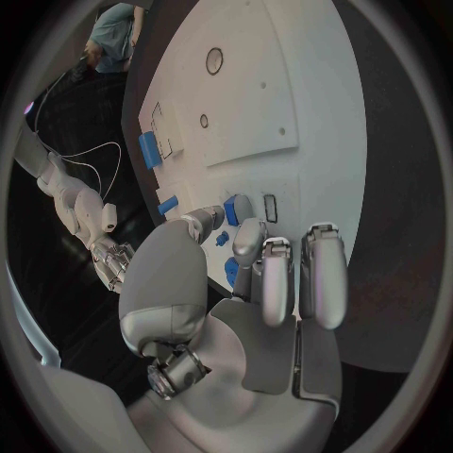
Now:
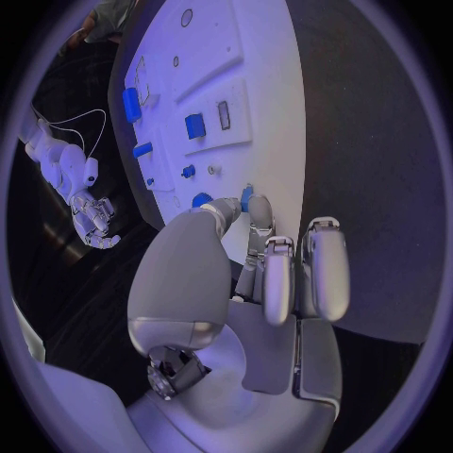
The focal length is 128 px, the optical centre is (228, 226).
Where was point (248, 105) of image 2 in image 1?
[300, 204]
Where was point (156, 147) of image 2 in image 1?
[182, 202]
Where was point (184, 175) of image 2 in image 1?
[218, 244]
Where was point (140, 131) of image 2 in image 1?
[161, 176]
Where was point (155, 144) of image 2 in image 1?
[181, 199]
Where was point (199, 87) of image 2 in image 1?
[237, 161]
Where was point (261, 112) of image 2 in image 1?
[313, 216]
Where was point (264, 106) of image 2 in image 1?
[317, 210]
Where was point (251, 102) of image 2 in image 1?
[303, 202]
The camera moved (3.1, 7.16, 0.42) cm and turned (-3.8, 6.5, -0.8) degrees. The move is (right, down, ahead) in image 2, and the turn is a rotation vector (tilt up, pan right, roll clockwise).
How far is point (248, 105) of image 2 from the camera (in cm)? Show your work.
Match in image 1: (300, 204)
Lens distortion: too large to triangulate
Estimated depth ≈ 10.1 cm
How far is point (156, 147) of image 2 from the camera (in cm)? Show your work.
Match in image 1: (182, 202)
Lens distortion: too large to triangulate
Estimated depth ≈ 20.3 cm
